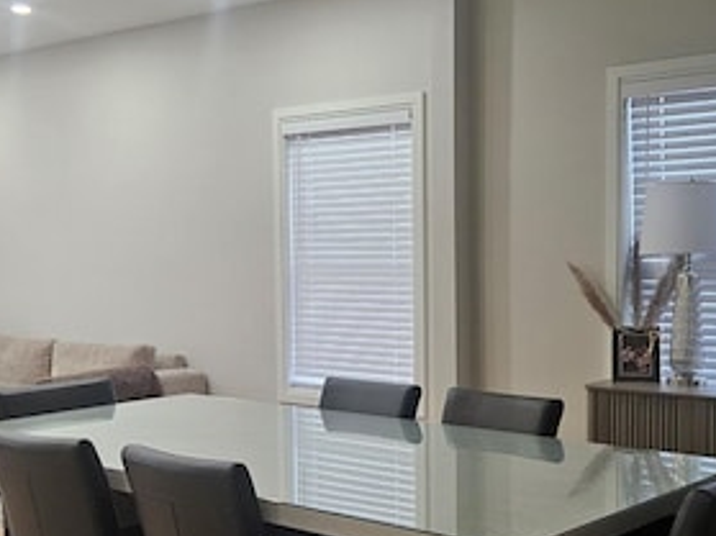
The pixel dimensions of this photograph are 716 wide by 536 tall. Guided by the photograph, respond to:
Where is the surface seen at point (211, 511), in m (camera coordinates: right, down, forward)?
(-0.34, 0.56, 2.45)

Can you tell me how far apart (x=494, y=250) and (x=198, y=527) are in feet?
9.19

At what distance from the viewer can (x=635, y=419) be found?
13.6 feet

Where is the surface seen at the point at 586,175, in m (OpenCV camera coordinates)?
(1.00, -0.40, 4.72)

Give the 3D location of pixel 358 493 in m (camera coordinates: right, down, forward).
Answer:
(0.00, 0.55, 2.58)

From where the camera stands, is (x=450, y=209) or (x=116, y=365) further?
(x=116, y=365)

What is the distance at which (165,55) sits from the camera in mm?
6527

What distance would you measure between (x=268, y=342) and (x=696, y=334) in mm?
2583

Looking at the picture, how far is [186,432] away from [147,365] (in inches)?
108

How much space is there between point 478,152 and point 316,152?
3.68 ft

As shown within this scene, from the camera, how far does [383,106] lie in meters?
5.49

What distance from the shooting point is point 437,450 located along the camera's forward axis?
10.2 feet

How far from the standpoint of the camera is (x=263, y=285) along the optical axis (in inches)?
241

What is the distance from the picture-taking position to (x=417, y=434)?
11.1 feet

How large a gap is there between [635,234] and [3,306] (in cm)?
483

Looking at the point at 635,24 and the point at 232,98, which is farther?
the point at 232,98

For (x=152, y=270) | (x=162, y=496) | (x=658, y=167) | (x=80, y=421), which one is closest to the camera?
(x=162, y=496)

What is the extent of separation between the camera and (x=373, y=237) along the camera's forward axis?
5629 millimetres

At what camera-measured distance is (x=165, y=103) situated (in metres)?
6.55

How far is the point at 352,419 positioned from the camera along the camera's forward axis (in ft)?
12.2

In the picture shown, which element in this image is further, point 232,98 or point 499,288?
point 232,98

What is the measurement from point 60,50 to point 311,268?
256 centimetres

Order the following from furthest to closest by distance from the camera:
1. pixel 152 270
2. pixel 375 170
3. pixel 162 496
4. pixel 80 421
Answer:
pixel 152 270 > pixel 375 170 > pixel 80 421 > pixel 162 496
